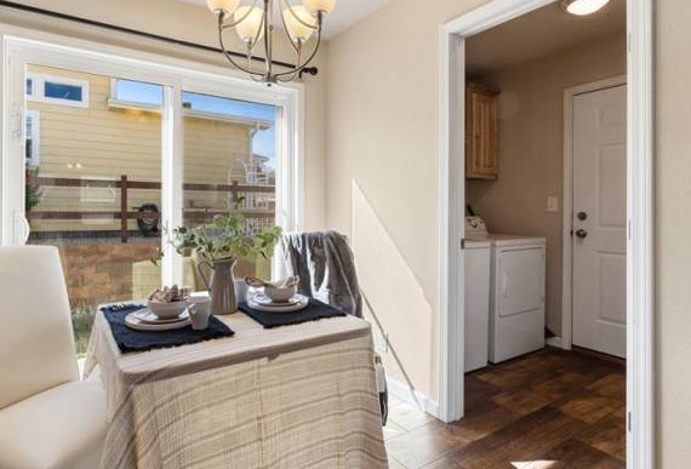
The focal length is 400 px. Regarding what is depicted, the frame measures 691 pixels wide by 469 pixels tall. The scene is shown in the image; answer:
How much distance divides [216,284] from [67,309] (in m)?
0.64

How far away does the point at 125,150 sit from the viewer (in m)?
2.27

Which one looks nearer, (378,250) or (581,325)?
(378,250)

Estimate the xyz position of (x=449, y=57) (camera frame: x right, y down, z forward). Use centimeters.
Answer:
(55, -99, 226)

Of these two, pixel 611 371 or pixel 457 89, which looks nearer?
pixel 457 89

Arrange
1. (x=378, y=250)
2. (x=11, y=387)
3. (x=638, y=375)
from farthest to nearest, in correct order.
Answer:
(x=378, y=250), (x=638, y=375), (x=11, y=387)

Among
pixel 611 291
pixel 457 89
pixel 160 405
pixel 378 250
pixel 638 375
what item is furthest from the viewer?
pixel 611 291

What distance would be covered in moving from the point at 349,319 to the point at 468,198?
3135 mm

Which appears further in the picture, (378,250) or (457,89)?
(378,250)

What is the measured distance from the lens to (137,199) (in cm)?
234

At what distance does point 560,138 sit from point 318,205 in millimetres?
2161

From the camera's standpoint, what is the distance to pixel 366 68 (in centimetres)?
279

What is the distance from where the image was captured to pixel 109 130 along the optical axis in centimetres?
221

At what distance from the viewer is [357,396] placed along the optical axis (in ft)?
4.65

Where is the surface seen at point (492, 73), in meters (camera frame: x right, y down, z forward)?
(1.39, -1.58, 4.04)

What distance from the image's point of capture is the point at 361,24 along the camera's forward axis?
2815 millimetres

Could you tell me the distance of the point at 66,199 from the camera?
2.09 m

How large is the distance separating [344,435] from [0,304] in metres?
1.27

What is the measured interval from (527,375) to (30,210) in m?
3.38

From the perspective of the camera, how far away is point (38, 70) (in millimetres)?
1948

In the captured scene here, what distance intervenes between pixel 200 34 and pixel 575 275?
11.4 feet

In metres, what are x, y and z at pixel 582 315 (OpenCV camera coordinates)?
(1.88, 0.64, 3.65)

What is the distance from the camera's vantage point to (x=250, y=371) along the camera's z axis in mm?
1201
